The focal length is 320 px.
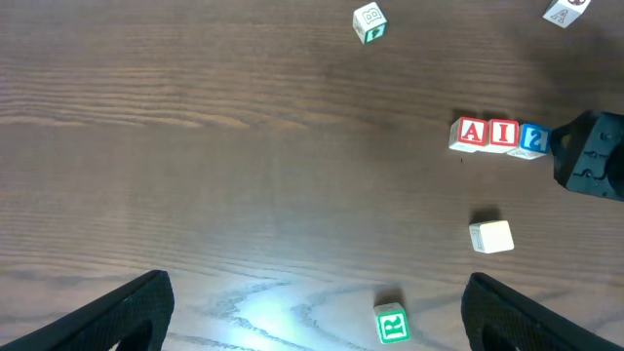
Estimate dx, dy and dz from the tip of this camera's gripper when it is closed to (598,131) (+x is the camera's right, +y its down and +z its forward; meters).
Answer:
(0.223, -0.068, 0.150)

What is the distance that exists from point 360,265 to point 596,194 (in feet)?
0.737

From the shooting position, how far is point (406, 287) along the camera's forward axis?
35.4cm

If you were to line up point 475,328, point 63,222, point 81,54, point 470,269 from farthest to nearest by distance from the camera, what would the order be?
point 81,54, point 63,222, point 470,269, point 475,328

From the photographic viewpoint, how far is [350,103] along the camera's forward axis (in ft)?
1.279

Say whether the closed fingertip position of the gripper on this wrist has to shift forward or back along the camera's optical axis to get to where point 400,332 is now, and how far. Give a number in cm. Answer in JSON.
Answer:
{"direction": "forward", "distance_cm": 21.9}

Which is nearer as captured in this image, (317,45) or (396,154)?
(396,154)

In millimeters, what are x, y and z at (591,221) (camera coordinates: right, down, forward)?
(311, 52, 352)

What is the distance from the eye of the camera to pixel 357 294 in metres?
0.356

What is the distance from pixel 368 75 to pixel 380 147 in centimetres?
9.3

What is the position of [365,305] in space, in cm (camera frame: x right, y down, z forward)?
(5.7, 14.6, 35.4)

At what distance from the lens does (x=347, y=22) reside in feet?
1.334

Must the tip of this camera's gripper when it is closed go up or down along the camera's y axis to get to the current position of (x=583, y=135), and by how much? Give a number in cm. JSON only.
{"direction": "up", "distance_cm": 6.7}

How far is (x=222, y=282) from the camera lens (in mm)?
367

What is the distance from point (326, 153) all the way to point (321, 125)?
0.118ft

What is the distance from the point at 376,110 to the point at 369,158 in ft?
0.198

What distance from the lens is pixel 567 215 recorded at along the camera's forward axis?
1.163 ft

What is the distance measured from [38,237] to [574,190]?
577 millimetres

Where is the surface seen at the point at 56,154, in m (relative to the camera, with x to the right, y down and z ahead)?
(-0.333, -0.027, 0.404)

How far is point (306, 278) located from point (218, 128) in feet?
0.692

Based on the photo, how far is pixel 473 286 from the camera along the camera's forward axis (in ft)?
0.295

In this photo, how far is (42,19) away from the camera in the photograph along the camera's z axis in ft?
1.430

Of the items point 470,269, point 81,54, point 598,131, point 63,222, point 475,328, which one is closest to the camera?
point 475,328

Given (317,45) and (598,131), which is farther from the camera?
(317,45)

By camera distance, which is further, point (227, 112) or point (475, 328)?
point (227, 112)

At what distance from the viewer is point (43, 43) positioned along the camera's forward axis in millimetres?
430

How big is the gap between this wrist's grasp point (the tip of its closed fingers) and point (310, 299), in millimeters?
284
